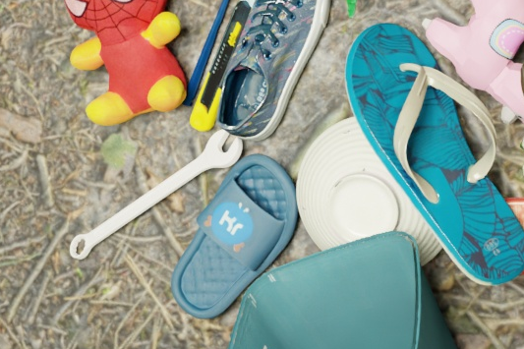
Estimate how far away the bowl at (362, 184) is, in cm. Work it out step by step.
Opposite edges: (329, 126), (425, 264)
Actual size across the line of sight ≈ 17.5 cm
Apparent size = sqrt((425 - 329)^2 + (264 - 126)^2) = 168 px
Focal length ≈ 900 px
Depth = focal length * actual size / apparent size = 900 * 17.5 / 168 = 93.8 cm
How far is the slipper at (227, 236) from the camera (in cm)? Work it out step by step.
Opposite edges: (284, 168), (185, 312)
Actual size across the line of sight ≈ 19.8 cm
Apparent size = sqrt((284 - 185)^2 + (312 - 168)^2) = 175 px
Depth = focal length * actual size / apparent size = 900 * 19.8 / 175 = 101.8 cm
